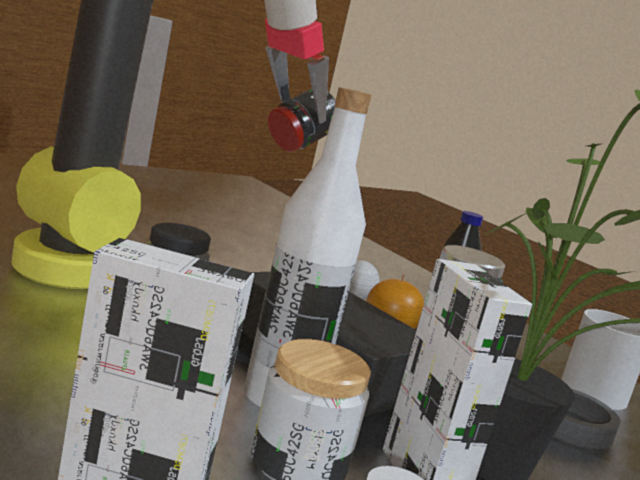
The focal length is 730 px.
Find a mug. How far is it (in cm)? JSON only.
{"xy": [605, 359], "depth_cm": 86.2}
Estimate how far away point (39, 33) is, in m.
3.867
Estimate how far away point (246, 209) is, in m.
1.424
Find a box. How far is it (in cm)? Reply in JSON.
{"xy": [455, 373], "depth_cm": 56.0}
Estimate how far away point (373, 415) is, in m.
0.717
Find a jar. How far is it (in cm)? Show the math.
Pixel: (299, 121)
Edges: (293, 97), (315, 141)
Apparent span = √((315 - 293)² + (141 - 97)²) = 49 px
Actual span ≈ 7.6 cm
Distance from the camera = focal length × actual span / apparent span = 730 × 7.6 / 49 = 113.2 cm
